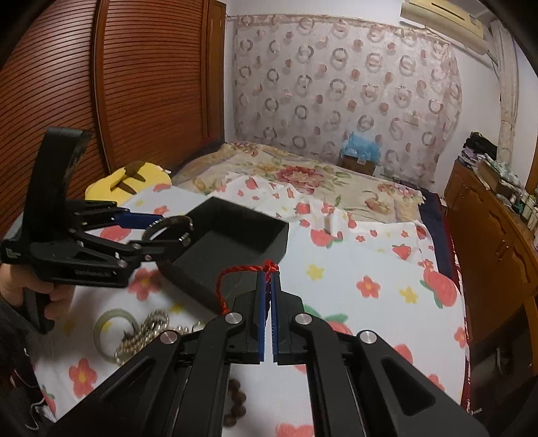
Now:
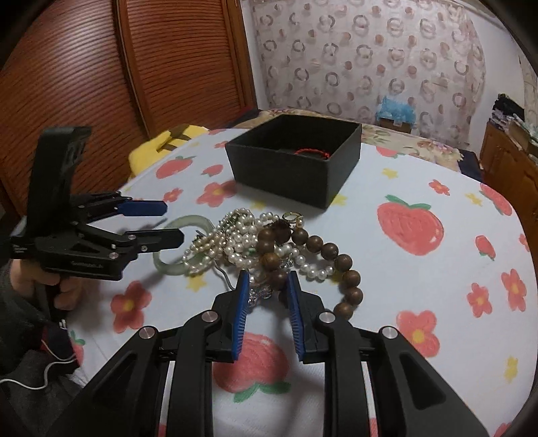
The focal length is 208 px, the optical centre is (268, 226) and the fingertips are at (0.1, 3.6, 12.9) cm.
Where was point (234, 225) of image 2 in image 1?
[152, 333]
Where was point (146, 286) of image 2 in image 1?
[92, 366]
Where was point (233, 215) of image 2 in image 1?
[151, 321]
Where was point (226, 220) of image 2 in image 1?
[145, 327]
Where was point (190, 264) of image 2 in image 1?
[121, 360]
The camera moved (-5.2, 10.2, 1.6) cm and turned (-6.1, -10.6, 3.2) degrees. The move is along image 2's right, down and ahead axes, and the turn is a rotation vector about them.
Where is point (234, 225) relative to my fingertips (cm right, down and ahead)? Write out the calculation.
In image 1: (152, 333)
Lens distortion: too large to triangulate
Depth ≈ 18.8 cm
Right of the camera = (x − centre x) × depth ÷ focal length = (234 − 268) × 18.8 ÷ 208 = -3.1 cm
Down from the camera = (y − centre y) × depth ÷ focal length = (225 − 226) × 18.8 ÷ 208 = -0.1 cm
From the fingertips = (right, down, depth) − fingertips = (-3.1, -0.1, 18.8) − (0.1, 3.6, 12.9) = (-3.2, -3.7, 5.9) cm
Between the fingers? no
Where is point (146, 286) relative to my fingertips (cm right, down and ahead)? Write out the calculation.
In image 1: (92, 366)
Lens distortion: too large to triangulate
Depth ≈ 16.8 cm
Right of the camera ≈ -11.6 cm
Down from the camera ≈ 5.7 cm
From the fingertips = (right, down, depth) − fingertips = (-11.6, 5.7, 16.8) − (0.1, 3.6, 12.9) = (-11.7, 2.1, 3.9) cm
Between the fingers? no
